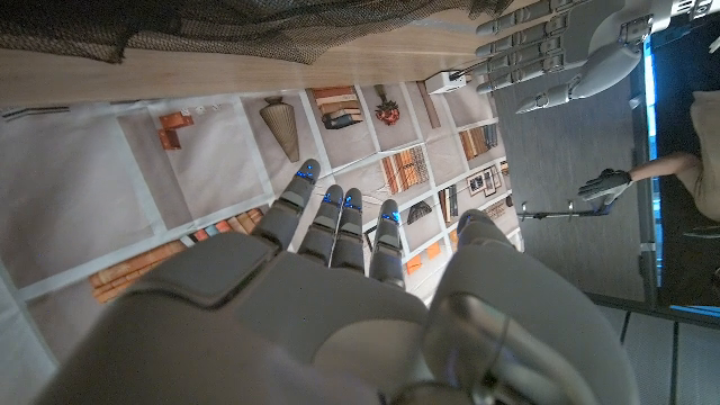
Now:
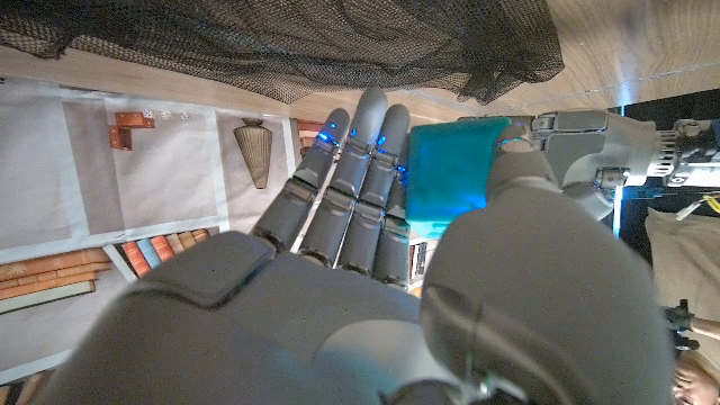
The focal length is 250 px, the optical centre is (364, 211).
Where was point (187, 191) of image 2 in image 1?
[234, 177]
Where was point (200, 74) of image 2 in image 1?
[232, 50]
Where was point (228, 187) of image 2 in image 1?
[268, 165]
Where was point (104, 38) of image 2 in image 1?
[155, 30]
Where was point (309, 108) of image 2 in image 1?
[323, 72]
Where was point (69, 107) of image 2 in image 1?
[122, 120]
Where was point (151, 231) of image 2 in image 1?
[214, 217]
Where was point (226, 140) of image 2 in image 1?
[255, 122]
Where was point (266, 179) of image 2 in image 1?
[297, 152]
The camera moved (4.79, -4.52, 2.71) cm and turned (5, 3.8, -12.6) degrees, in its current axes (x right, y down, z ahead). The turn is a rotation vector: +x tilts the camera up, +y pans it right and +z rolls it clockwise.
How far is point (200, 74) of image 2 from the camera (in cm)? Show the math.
Same point in image 1: (232, 50)
Lens distortion: small, but non-square pixels can throw off triangulation
Estimated depth ≈ 29.4 cm
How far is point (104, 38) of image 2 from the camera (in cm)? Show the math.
Same point in image 1: (155, 30)
Lens distortion: small, but non-square pixels can throw off triangulation
Estimated depth ≈ 22.6 cm
